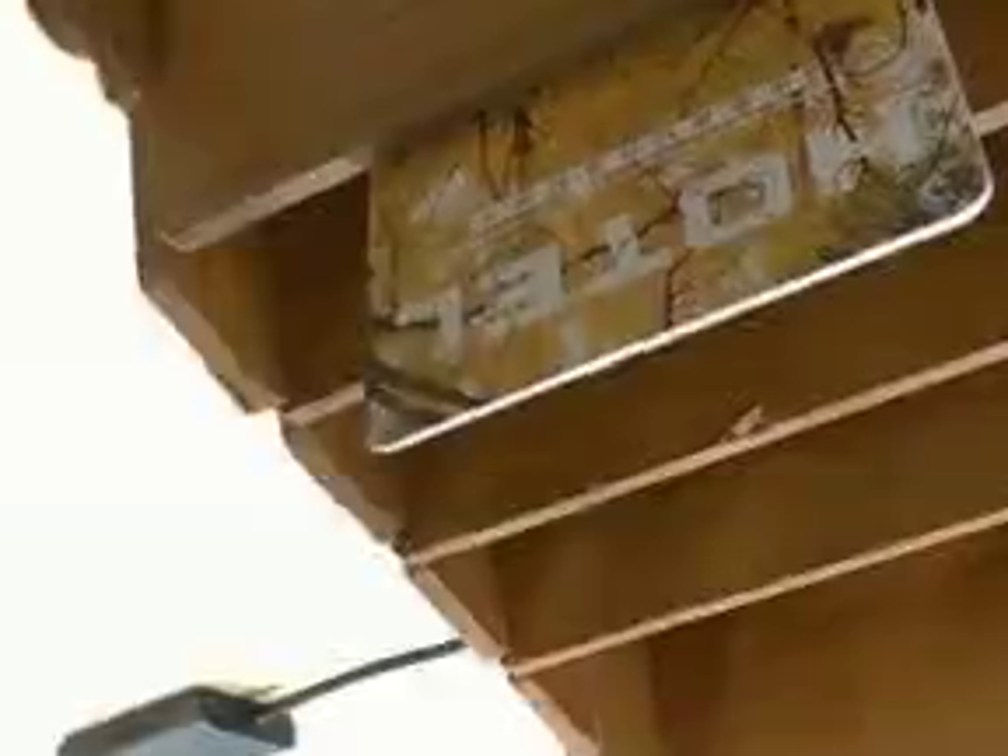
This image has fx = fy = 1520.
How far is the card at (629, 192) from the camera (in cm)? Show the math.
Real size ~ 5.4 cm
Edges: (368, 297), (953, 62)
Apparent size = sqrt((953 - 368)**2 + (297 - 62)**2) = 630 px
Distance from the camera = focal length * real size / apparent size = 1520 * 5.4 / 630 = 13.0 cm
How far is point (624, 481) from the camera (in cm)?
18.1
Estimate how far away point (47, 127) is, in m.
0.26
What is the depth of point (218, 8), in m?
0.17
